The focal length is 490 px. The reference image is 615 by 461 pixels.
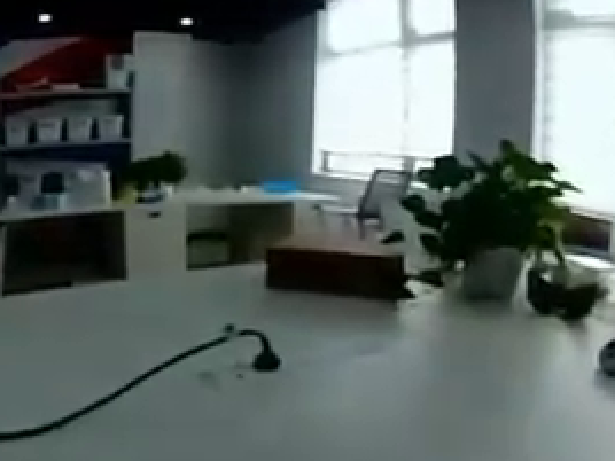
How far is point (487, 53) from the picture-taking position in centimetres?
287.3

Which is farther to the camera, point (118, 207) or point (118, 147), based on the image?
point (118, 147)

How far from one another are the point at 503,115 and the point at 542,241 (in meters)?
2.055

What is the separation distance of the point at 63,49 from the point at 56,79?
38.9cm

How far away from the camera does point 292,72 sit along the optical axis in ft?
16.305

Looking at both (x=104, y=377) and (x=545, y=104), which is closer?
(x=104, y=377)

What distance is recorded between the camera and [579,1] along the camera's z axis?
231.2cm

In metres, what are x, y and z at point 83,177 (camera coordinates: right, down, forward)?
(-1.627, -0.437, 3.304)

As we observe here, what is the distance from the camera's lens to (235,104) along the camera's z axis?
5.961 metres

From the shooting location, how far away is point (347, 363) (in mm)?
688

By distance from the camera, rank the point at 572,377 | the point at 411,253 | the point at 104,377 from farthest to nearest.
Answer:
1. the point at 411,253
2. the point at 572,377
3. the point at 104,377

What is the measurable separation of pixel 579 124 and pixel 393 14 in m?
1.965

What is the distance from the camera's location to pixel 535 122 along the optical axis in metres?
2.622

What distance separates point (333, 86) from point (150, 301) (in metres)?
3.845

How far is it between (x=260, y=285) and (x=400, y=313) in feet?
1.115

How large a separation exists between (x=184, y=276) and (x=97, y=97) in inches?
187.39

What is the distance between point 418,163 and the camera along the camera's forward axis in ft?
11.706

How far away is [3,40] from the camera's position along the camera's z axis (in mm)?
4651

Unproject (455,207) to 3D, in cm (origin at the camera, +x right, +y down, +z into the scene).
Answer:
(33.0, -5.8, 105.7)

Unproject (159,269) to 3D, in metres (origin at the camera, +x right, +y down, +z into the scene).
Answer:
(-0.946, 0.232, 3.010)

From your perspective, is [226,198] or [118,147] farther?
[118,147]

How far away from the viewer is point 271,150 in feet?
17.628

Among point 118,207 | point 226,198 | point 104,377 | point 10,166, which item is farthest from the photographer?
point 10,166
